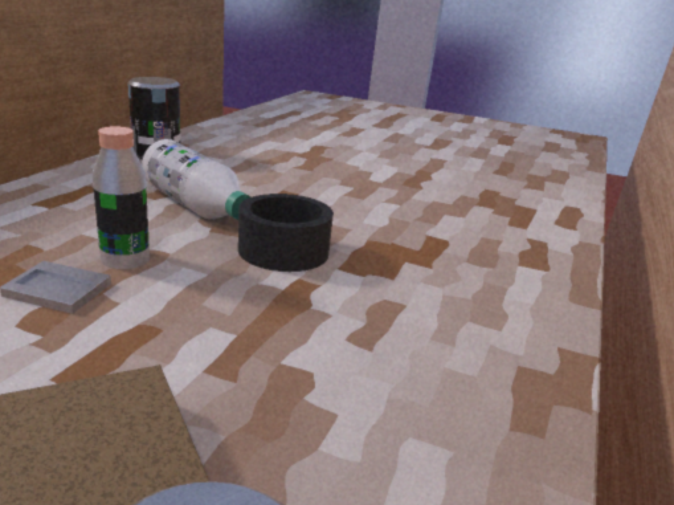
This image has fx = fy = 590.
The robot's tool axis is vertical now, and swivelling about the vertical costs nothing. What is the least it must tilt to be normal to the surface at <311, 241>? 90°
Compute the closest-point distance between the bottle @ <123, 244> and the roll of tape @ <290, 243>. 4 inches
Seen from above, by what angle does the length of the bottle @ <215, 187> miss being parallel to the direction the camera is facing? 45°
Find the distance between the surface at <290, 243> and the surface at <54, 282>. 9 inches
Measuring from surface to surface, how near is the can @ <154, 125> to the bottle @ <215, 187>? 4 inches
